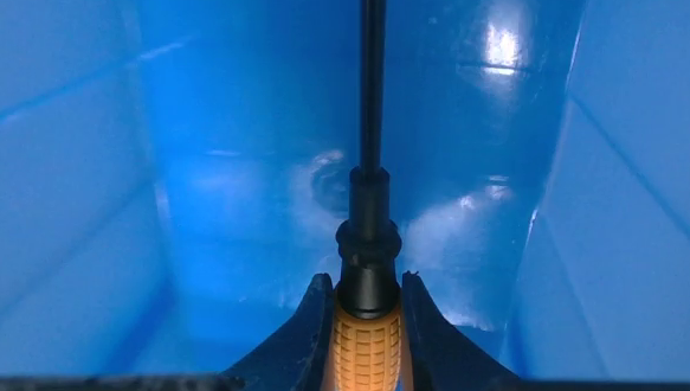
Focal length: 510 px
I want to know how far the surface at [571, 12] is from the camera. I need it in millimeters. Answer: About 138 millimeters.
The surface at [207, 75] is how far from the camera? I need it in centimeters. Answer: About 16.2 centimeters.
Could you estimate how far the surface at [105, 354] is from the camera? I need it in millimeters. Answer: About 157 millimeters.
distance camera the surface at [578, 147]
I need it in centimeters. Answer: About 14.0 centimeters.
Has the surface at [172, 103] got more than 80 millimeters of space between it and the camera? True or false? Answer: True.
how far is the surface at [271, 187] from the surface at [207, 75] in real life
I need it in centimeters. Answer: About 4.1 centimeters.
